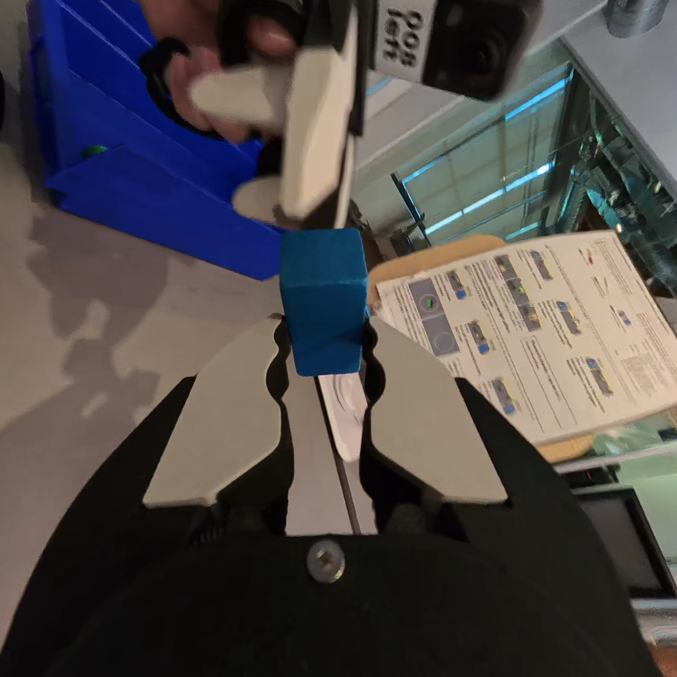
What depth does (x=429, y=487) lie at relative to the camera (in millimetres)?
66

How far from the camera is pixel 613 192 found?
3.53 meters

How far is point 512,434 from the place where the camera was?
0.08 metres

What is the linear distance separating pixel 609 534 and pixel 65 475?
0.99m

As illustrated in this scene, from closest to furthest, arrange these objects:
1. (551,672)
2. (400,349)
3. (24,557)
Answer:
(551,672) → (400,349) → (24,557)

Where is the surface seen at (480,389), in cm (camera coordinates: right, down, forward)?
(19.6, 6.9, 45.5)

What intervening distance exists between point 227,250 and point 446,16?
29.1 centimetres

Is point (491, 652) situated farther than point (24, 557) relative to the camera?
No

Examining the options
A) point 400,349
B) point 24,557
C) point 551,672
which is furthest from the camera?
point 24,557

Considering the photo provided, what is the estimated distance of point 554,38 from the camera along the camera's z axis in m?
2.54

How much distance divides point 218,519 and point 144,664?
0.02m

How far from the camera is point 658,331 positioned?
49.8cm

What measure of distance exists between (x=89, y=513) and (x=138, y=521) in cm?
1.0

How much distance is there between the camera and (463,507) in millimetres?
63

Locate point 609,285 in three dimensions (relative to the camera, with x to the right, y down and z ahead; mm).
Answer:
(417, -84, 507)

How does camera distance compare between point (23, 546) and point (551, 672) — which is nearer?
point (551, 672)

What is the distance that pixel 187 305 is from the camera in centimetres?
34.8

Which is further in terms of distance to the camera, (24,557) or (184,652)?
(24,557)

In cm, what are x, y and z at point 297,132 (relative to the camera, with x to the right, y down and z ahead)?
(-1.3, -6.7, 10.4)

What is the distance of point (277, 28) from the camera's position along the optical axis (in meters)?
0.12

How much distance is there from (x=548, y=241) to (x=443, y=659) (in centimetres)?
60.2

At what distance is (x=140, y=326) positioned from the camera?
290mm

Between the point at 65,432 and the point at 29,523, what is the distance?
0.175 feet
